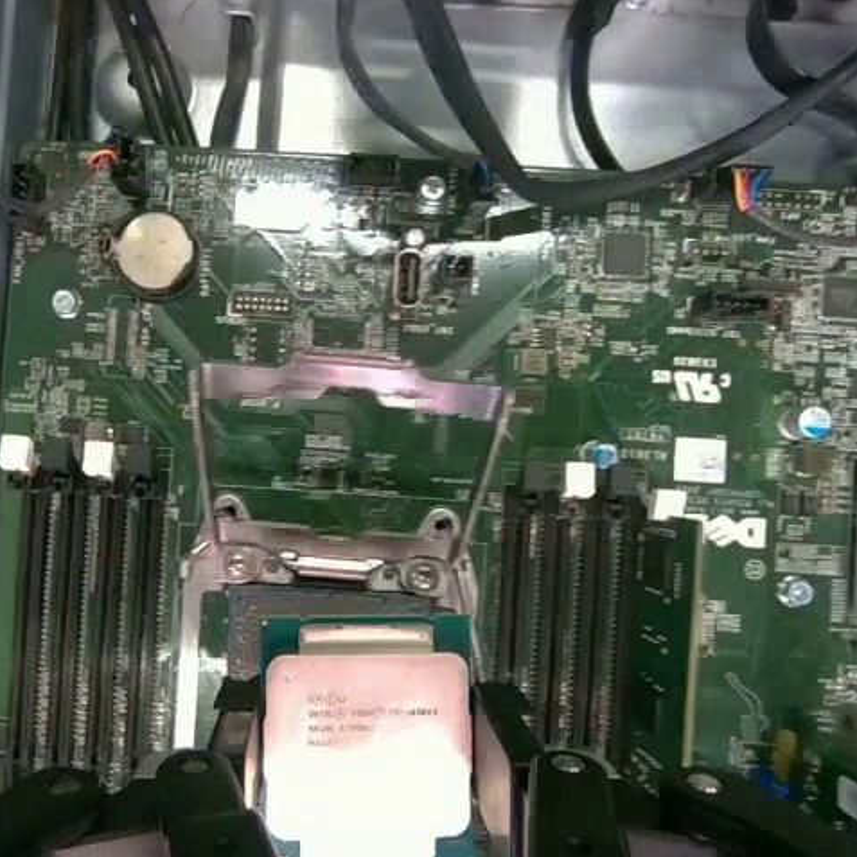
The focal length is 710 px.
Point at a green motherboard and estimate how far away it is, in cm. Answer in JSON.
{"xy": [618, 408], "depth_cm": 18.6}
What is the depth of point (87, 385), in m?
0.189
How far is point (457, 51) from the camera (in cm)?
13.5
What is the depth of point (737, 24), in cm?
20.1
